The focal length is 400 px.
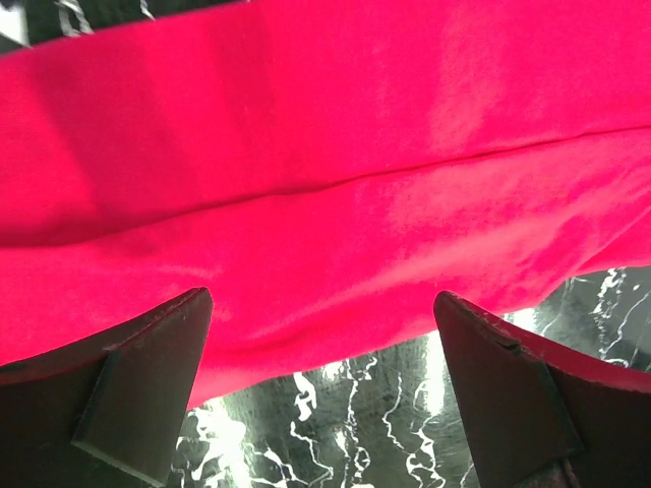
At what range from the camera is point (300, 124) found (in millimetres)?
168

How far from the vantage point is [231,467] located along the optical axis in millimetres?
248

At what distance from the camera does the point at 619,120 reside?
8.63 inches

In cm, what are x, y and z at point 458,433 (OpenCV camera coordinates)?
(10.5, 14.9, 31.6)

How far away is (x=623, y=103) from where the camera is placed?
0.215 m

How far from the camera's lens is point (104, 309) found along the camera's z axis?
0.572 ft

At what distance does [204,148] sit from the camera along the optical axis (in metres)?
0.160

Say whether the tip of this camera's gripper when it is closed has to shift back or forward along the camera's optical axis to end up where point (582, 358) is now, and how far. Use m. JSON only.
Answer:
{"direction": "back", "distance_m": 0.063}

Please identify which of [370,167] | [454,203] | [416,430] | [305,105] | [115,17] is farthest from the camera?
[416,430]

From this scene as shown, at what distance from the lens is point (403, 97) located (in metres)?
0.177

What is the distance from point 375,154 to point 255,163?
5.6cm

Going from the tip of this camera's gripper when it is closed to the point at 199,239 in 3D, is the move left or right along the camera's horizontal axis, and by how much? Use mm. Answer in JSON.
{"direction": "left", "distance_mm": 54}

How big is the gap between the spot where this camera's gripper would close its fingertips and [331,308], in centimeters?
6.2

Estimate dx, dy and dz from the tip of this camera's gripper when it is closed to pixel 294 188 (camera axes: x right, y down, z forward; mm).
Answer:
(-13, -46, 30)

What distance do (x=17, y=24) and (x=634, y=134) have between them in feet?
0.954

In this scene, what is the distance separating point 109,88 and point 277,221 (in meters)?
0.082

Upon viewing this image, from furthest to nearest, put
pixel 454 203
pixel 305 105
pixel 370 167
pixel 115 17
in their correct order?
pixel 454 203, pixel 370 167, pixel 305 105, pixel 115 17

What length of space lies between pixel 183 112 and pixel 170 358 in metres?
0.093

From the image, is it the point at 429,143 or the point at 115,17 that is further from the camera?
the point at 429,143

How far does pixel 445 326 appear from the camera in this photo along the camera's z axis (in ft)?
0.458

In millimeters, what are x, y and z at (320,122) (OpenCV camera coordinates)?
(-3, -54, 170)

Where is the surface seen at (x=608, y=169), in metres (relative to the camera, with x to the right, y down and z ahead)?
(0.165, -0.046, 0.230)

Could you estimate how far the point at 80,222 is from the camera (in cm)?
15.8

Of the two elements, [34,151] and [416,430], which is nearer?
[34,151]

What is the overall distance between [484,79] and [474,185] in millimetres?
52

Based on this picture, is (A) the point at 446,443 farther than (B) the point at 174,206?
Yes

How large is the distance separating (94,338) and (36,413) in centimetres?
3.4
